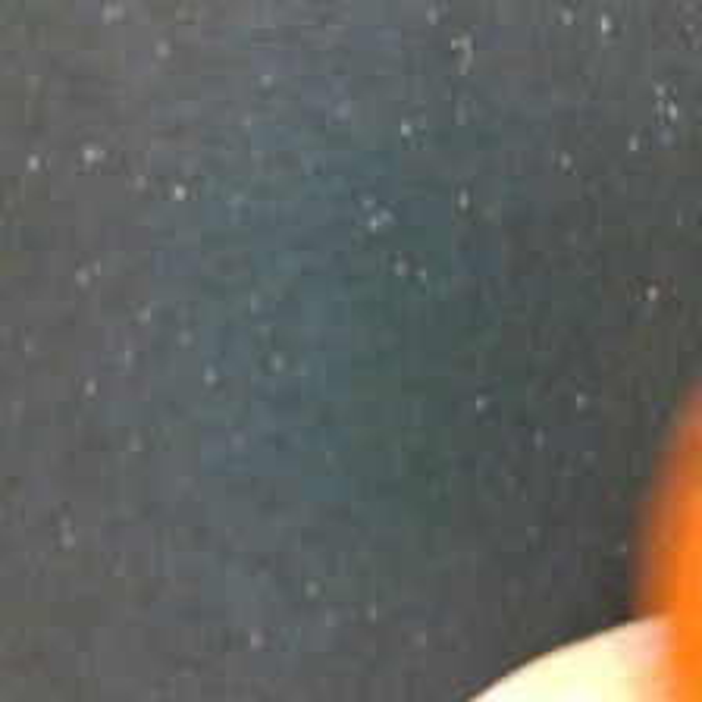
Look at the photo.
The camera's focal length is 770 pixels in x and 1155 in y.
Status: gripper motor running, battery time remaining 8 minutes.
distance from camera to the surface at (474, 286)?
Approximately 3.0 in
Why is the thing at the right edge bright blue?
It's actually orange, not blue.
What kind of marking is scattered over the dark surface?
It is sprinkled with small, pale specks.
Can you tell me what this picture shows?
It is a blurry close view of a dark grey surface, with a bright orange shape and a pale rounded shape in the lower right corner.
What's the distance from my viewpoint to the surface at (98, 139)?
Approximately 3.0 in
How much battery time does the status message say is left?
The status message says 8 minutes of battery time remain.
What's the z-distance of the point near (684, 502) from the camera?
Approximately 2.9 in
